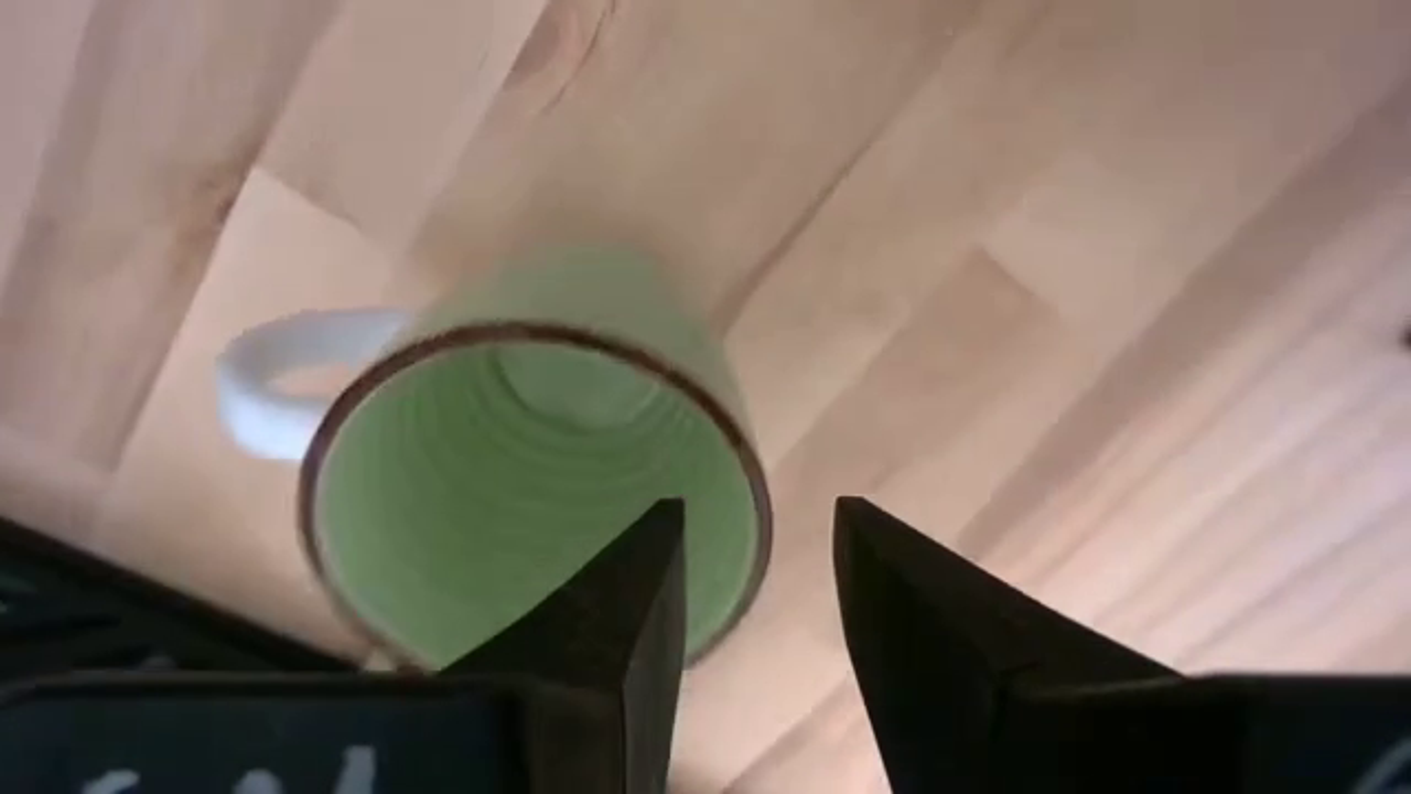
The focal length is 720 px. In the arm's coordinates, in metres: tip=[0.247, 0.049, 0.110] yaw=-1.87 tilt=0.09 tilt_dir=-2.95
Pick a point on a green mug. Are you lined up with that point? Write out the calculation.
Green mug: pixel (614, 417)
Going straight down, the gripper lands at: (717, 292)
Gap right in the image ≈ -0.032 m
Gap up in the image ≈ -0.034 m
Image right, in the arm's axes = (cos(yaw), sin(yaw)) = (cos(-1.87), sin(-1.87)) = (-0.295, -0.956)
Image up, in the arm's axes = (-sin(yaw), cos(yaw)) = (0.956, -0.295)
Move = gap right × image right + gap up × image up = -0.032 × (-0.295, -0.956) + (-0.034) × (0.956, -0.295) = (-0.023, 0.041) m
New position = tip + move = (0.247, 0.049) + (-0.023, 0.041) = (0.224, 0.090) m
Distance to move = √((-0.023)² + 0.041²) = 0.047 m
Lined up (within 0.02 m)? 0.047 ≥ 0.02, so no
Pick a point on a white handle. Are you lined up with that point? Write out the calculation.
White handle: pixel (360, 329)
Going straight down, the gripper lands at: (717, 292)
Gap right in the image ≈ -0.108 m
Gap up in the image ≈ -0.007 m
Image right, in the arm's axes = (cos(yaw), sin(yaw)) = (cos(-1.87), sin(-1.87)) = (-0.295, -0.956)
Image up, in the arm's axes = (-sin(yaw), cos(yaw)) = (0.956, -0.295)
Move = gap right × image right + gap up × image up = -0.108 × (-0.295, -0.956) + (-0.007) × (0.956, -0.295) = (0.025, 0.105) m
New position = tip + move = (0.247, 0.049) + (0.025, 0.105) = (0.272, 0.154) m
Distance to move = √(0.025² + 0.105²) = 0.108 m
Lined up (within 0.02 m)? 0.108 ≥ 0.02, so no
